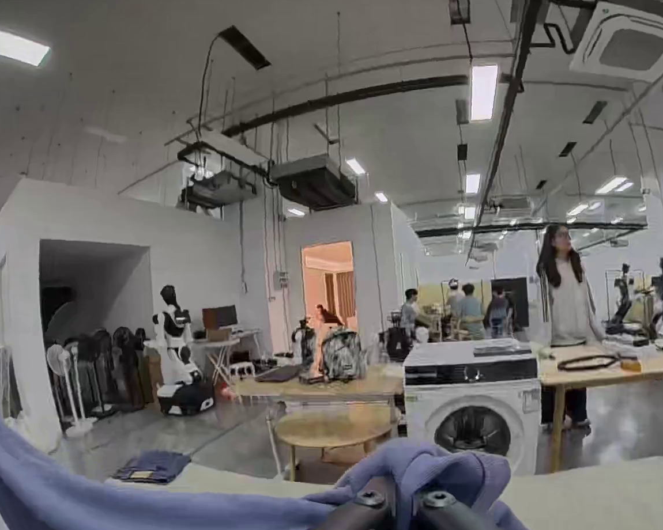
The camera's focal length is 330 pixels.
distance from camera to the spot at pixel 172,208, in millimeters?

Roughly 5513 millimeters from the viewpoint.

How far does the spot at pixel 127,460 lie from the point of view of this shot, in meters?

Looks like 2.276 meters.

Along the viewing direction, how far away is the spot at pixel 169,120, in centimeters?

The spot at pixel 169,120 sits about 632.2 centimeters away.

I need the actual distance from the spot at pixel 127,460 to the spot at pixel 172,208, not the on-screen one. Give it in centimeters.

It comes to 429.5 centimeters.

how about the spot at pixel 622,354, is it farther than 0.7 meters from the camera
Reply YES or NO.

YES

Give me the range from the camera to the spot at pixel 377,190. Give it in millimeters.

Estimated at 9221 millimeters.

